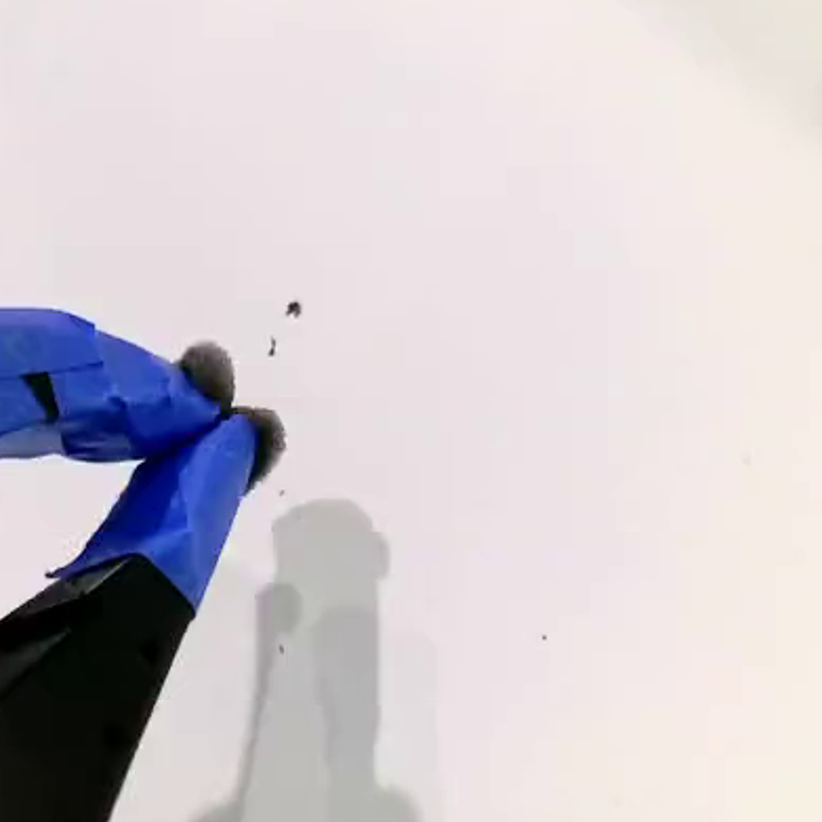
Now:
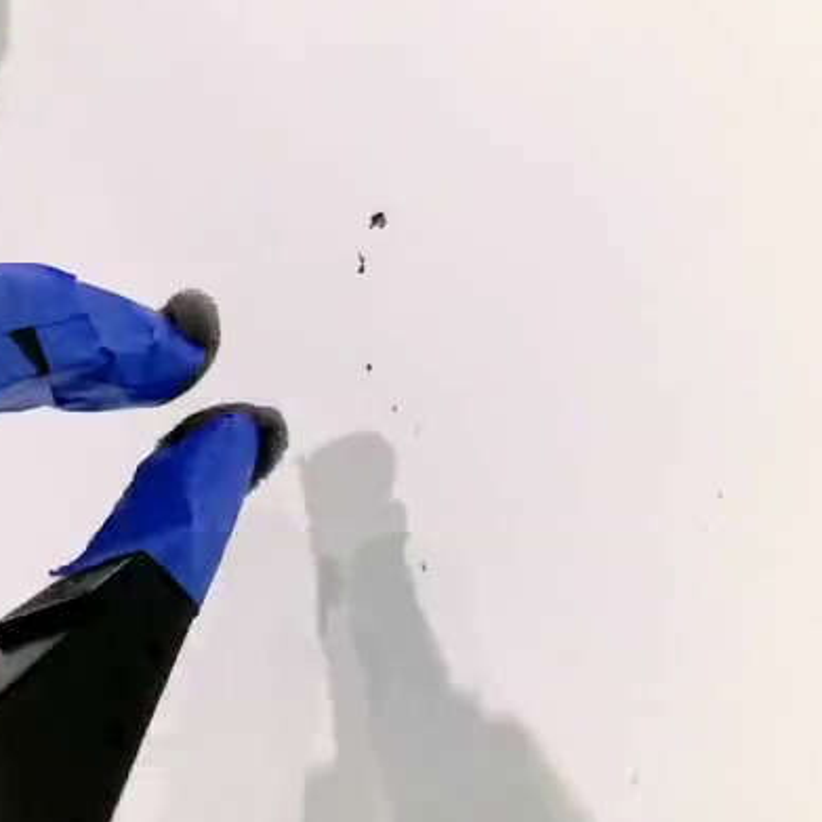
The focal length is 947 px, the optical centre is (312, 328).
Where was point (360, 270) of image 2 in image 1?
[271, 352]
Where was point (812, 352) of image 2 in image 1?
[637, 529]
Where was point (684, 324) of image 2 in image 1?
[539, 478]
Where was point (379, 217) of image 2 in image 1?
[295, 306]
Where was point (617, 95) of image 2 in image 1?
[522, 254]
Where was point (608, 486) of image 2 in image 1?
[450, 607]
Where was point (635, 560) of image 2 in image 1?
[461, 677]
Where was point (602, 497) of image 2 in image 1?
[443, 615]
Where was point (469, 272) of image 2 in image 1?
[367, 380]
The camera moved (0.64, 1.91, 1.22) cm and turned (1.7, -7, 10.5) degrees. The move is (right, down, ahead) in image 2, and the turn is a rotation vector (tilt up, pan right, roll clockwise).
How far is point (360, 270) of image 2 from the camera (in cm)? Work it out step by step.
In image 1: (271, 352)
Lens distortion: small
Corrected for the turn = (271, 352) rotated by (-1.7, 7, -10.5) degrees = (394, 377)
Shift in y = 377 - 270 = 107 px
Pixels from centre = 377 - 328 = 49 px
Depth = (focal length · move down - pixels from centre · move ahead) / shift = (947 · 1.91 - 49 · 1.22) / 107 = (1808.77 - 59.78) / 107 = 1748.99 / 107 = 16.3 cm
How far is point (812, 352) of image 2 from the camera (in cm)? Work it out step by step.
In image 1: (637, 529)
Lens distortion: small
Corrected for the turn = (637, 529) rotated by (-1.7, 7, -10.5) degrees = (811, 493)
Shift in y = 493 - 352 = 141 px
Pixels from centre = 493 - 328 = 165 px
Depth = (focal length · move down - pixels from centre · move ahead) / shift = (947 · 1.91 - 165 · 1.22) / 141 = (1808.77 - 201.3) / 141 = 1607.47 / 141 = 11.4 cm
